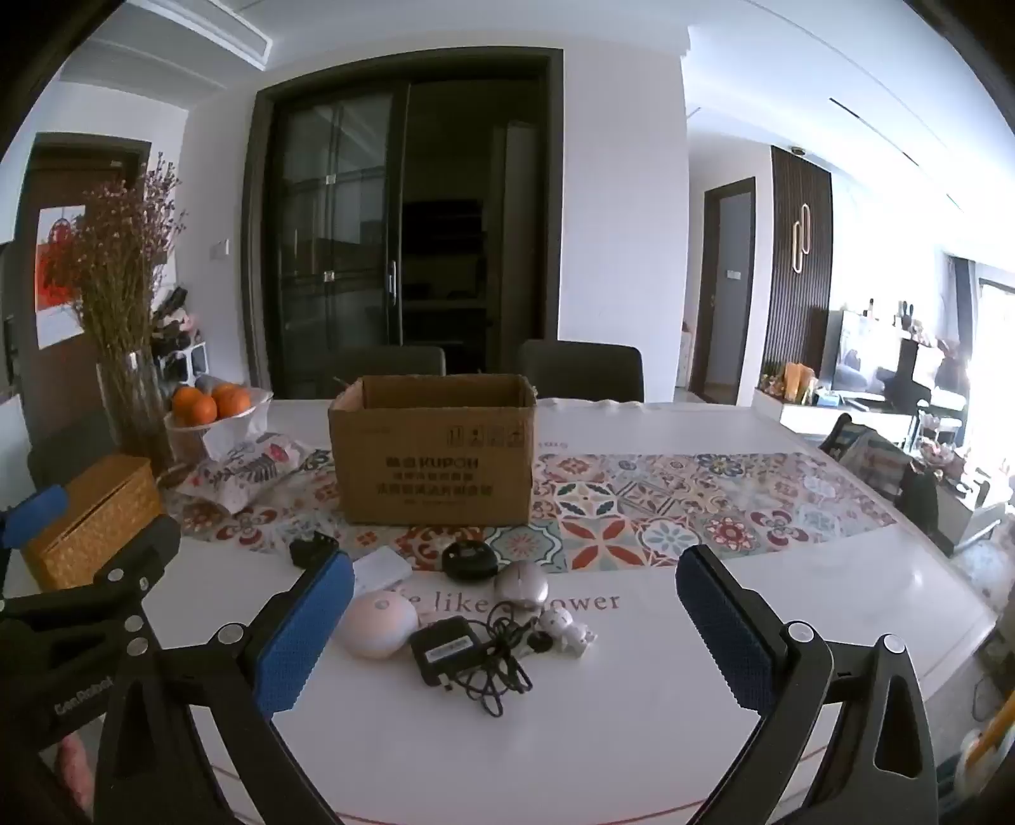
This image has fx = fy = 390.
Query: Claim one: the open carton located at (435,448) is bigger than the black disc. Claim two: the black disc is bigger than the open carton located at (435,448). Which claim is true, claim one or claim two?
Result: claim one
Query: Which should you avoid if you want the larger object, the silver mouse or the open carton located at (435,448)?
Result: the silver mouse
